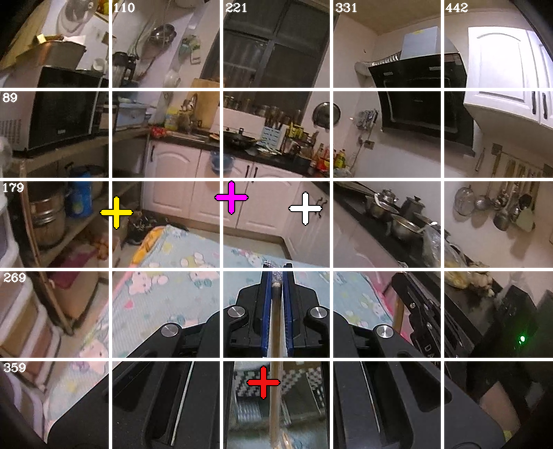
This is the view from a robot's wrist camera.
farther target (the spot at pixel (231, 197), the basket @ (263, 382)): spot at pixel (231, 197)
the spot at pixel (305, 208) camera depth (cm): 156
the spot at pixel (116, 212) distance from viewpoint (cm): 106
